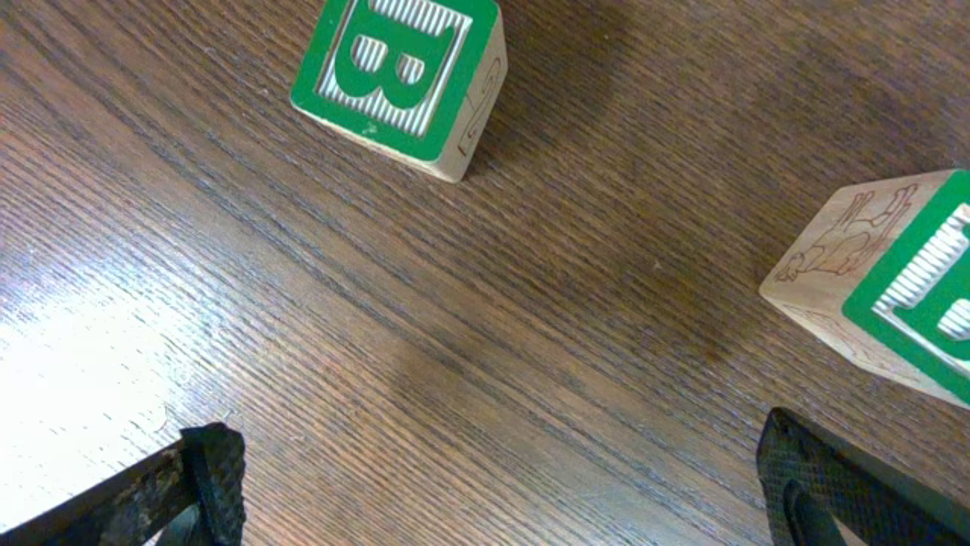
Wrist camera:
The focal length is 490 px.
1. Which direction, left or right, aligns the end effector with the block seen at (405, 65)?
Left.
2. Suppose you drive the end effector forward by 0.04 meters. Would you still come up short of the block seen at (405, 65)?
No.
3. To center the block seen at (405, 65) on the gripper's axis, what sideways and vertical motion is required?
Left by 0.014 meters, then up by 0.067 meters.
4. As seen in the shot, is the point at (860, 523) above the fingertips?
No.
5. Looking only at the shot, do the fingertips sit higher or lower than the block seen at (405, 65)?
Lower.
